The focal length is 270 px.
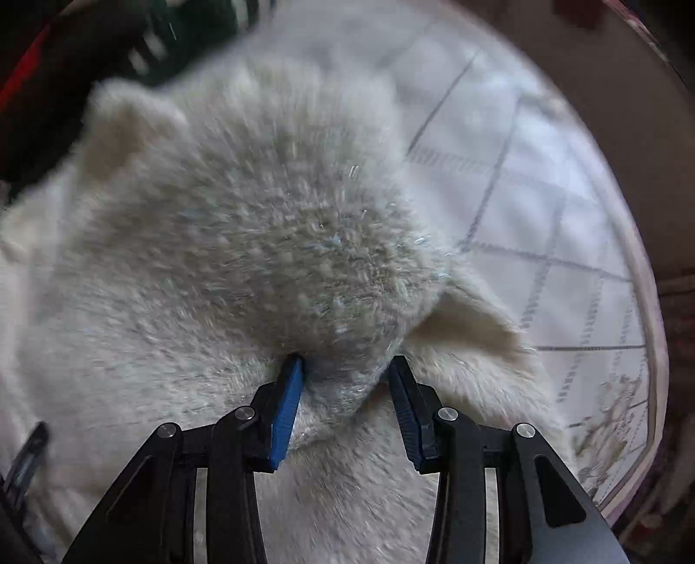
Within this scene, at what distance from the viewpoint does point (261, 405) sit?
0.075m

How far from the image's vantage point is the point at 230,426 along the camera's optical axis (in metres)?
0.062

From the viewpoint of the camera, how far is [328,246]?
9.0 cm

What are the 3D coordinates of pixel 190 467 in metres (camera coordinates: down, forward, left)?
(0.046, 0.051, 0.042)

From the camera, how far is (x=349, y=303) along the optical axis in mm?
91

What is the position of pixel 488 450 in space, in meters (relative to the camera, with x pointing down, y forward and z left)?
(0.042, 0.056, -0.038)

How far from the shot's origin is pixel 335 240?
0.090m

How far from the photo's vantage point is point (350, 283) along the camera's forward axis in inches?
3.59

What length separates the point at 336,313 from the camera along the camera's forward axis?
0.092 meters

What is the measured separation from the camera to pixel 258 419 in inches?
2.69

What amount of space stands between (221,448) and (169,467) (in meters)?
0.017

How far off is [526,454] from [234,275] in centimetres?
11.1

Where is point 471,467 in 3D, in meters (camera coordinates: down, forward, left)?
(0.041, 0.050, -0.030)

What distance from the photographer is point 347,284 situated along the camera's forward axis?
9.1 cm
